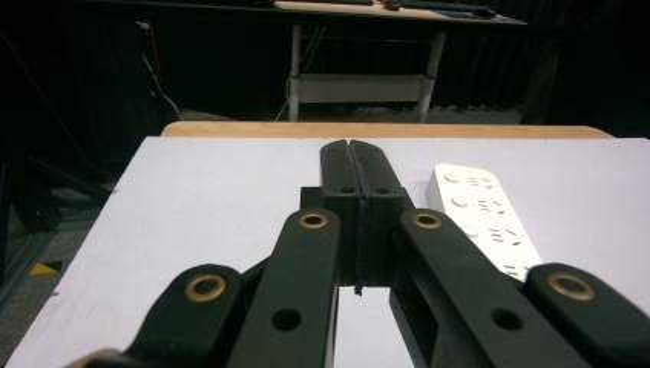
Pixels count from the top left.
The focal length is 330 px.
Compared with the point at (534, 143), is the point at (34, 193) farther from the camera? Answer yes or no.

Yes.

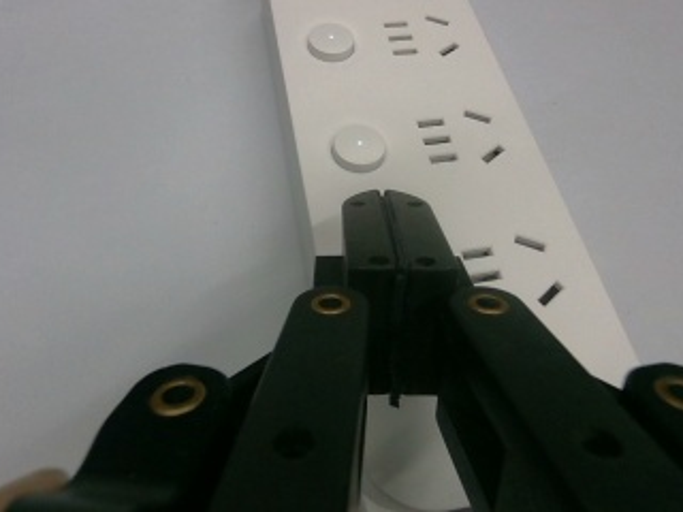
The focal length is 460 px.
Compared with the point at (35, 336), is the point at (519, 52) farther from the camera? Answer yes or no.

Yes.

